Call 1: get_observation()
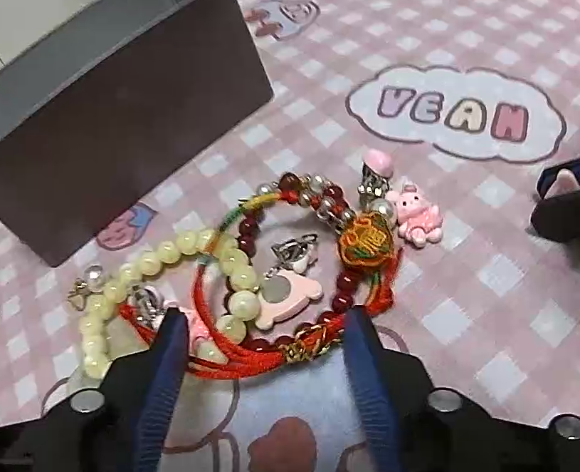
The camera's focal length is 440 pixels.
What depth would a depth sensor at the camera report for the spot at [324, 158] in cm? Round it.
18 centimeters
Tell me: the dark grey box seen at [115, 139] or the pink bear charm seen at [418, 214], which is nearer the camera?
the pink bear charm
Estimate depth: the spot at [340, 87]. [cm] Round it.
20 centimeters
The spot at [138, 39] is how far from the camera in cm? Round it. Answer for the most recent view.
15 centimeters
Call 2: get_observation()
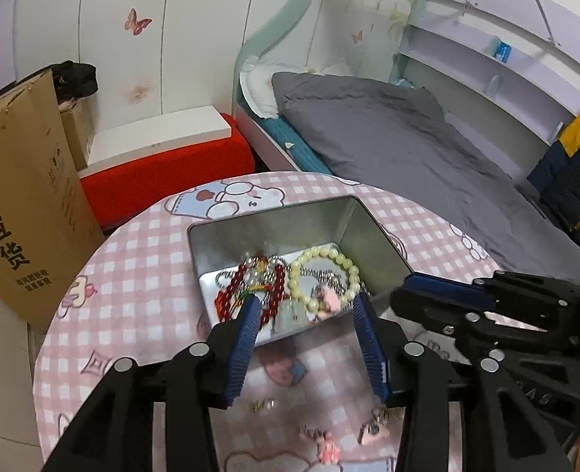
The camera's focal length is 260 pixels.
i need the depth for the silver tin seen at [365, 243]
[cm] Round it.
22 centimeters
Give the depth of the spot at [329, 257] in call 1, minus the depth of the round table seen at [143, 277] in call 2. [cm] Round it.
-6 centimeters
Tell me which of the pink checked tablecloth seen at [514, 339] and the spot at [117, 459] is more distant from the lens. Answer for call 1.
the pink checked tablecloth seen at [514, 339]
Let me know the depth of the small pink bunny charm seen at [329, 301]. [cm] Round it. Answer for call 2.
22 centimeters
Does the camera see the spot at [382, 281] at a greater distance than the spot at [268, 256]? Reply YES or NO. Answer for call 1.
NO
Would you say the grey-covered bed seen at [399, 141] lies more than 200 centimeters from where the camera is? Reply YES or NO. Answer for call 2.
NO
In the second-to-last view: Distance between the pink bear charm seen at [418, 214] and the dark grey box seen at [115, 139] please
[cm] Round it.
12 centimeters
